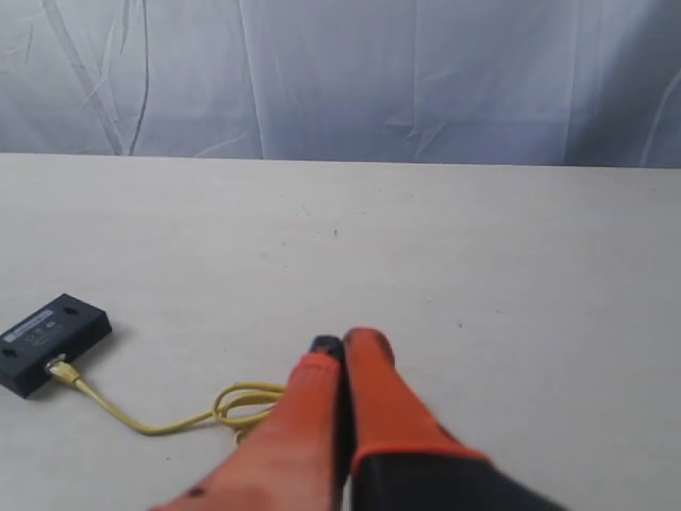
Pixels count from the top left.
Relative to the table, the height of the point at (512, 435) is 0.000 meters.
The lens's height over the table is 0.319 meters.
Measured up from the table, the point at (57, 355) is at 0.018 meters.
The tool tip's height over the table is 0.224 meters.
